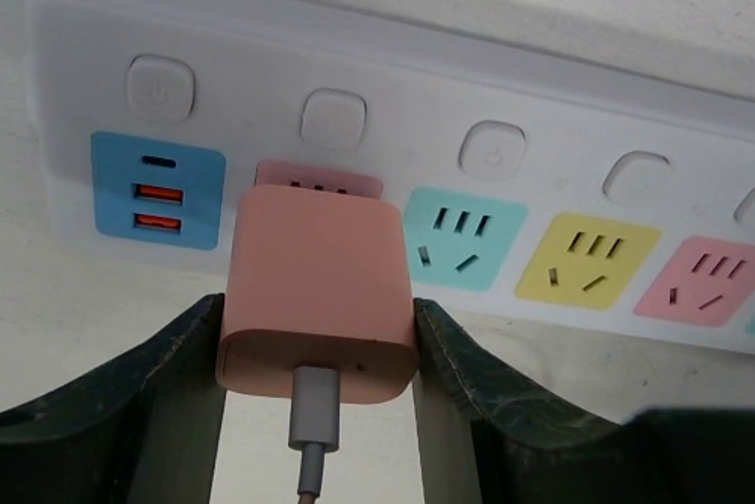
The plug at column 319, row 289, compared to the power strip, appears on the left side in the image.
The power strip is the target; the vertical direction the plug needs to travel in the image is up.
